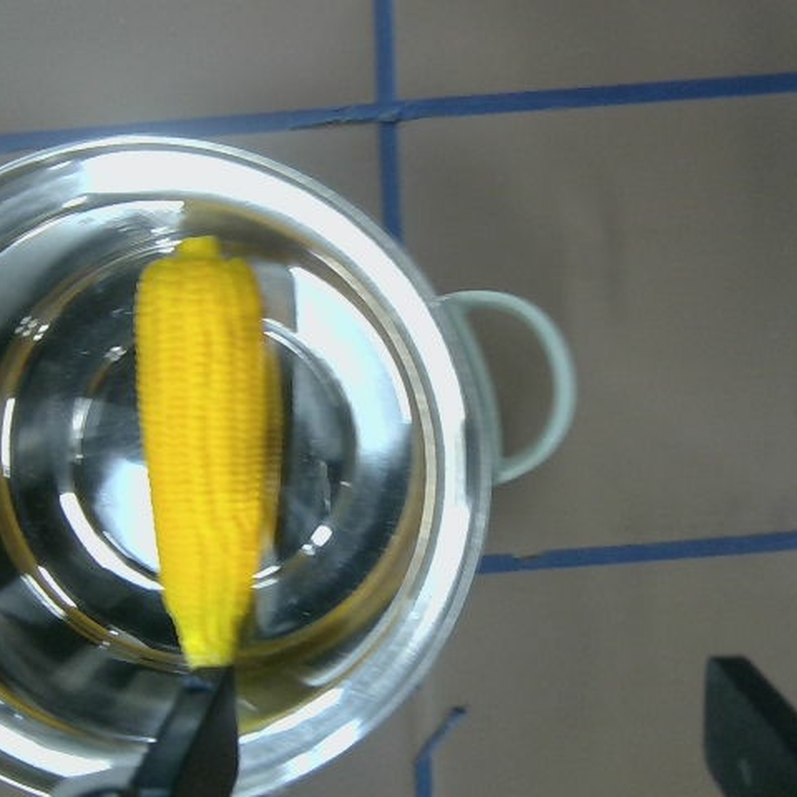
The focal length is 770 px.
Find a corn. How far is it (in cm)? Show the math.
Location: (203, 369)
Endpoints: (146, 457), (267, 447)
Span in the image = sqrt((267 - 146)^2 + (457 - 447)^2) = 121 px
Physical span: about 4.7 cm
Depth = focal length * physical span / span in the image = 770 * 4.7 / 121 = 29.9 cm
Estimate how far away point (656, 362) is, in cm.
39.8
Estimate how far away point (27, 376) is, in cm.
33.4
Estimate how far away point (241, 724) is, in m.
0.29
